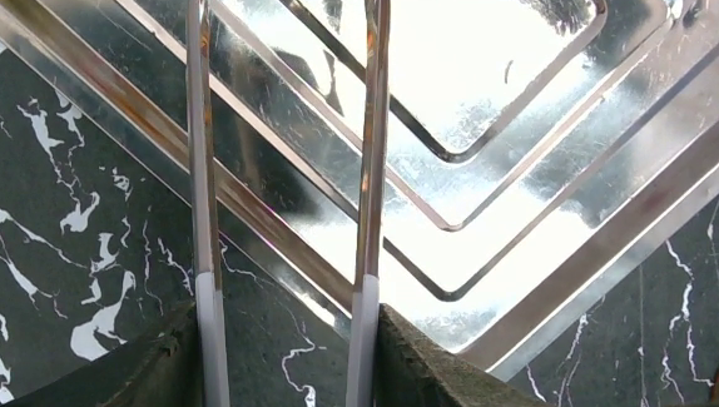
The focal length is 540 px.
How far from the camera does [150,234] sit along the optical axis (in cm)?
22.8

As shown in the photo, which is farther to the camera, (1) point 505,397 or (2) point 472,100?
(2) point 472,100

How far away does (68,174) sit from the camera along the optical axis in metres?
0.218

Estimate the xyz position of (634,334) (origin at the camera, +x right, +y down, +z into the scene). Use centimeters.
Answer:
(13.0, 6.3, 26.9)

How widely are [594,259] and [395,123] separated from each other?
0.354 ft

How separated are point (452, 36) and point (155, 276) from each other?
6.34 inches

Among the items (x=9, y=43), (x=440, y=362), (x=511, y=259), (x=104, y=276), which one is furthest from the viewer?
(x=511, y=259)

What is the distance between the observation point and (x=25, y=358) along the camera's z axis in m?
0.230

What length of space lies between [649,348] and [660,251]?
0.160ft

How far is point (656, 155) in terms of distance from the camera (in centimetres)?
25.0

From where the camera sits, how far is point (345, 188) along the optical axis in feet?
0.771

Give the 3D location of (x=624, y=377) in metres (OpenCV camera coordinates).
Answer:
(0.128, 0.085, 0.273)

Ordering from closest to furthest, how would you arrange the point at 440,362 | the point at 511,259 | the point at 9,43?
the point at 440,362 < the point at 9,43 < the point at 511,259

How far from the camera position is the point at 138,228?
0.742 feet

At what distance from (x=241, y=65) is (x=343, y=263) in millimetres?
94

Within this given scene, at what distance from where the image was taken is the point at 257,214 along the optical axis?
229 millimetres

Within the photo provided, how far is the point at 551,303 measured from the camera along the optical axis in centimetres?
25.3

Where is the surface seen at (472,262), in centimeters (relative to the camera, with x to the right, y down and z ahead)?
(5.0, 2.7, 24.9)

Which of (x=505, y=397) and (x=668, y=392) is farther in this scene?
(x=668, y=392)

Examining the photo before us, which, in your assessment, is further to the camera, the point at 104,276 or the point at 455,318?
the point at 455,318

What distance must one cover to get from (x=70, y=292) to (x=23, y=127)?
2.91 inches

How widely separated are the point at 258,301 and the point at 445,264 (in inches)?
3.37

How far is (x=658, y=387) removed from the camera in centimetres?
27.6
